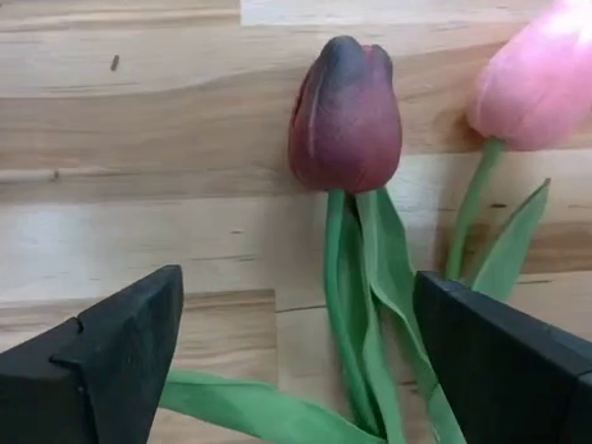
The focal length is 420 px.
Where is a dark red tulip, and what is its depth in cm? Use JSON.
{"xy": [345, 123], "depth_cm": 11.4}
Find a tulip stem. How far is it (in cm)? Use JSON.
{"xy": [492, 149], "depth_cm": 13.8}
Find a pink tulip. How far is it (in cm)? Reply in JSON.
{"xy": [541, 78], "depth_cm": 11.7}
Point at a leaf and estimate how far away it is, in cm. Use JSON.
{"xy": [236, 404], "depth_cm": 14.5}
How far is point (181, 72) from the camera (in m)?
0.139
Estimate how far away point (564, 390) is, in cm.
6.0
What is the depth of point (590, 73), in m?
0.116
